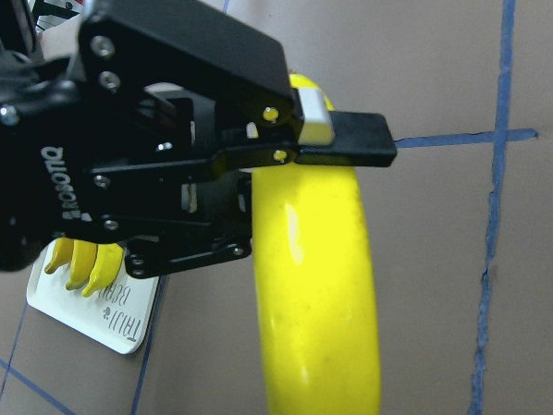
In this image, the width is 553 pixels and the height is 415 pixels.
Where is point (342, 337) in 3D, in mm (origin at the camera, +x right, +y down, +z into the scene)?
(23, 46, 153)

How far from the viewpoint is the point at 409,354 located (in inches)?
14.13

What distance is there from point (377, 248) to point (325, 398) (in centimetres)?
26.5

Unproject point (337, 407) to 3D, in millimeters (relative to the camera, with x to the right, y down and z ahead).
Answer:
(21, 69, 148)

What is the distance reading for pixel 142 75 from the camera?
13.0 centimetres

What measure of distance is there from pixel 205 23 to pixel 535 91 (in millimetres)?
318

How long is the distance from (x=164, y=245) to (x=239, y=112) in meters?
0.077

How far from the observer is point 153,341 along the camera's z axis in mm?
562

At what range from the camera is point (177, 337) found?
0.535 m

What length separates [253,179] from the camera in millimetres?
184

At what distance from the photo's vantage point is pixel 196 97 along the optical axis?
17.1 centimetres

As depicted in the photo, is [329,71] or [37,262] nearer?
[329,71]

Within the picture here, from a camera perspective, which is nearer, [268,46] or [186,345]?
[268,46]

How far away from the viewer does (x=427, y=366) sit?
34.7 cm

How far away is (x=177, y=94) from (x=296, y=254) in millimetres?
80

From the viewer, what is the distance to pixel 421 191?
15.27 inches

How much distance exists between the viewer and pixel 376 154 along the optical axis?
0.172 m

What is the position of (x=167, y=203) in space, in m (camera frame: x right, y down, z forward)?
(-0.046, -0.002, 0.182)

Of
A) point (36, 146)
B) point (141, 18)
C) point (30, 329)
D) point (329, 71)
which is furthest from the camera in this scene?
point (30, 329)

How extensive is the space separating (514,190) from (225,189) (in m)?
0.253

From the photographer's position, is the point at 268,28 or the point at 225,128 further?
the point at 268,28

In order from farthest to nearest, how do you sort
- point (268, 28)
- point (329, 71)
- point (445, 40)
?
point (268, 28) > point (329, 71) > point (445, 40)

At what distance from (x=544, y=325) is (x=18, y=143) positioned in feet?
1.113
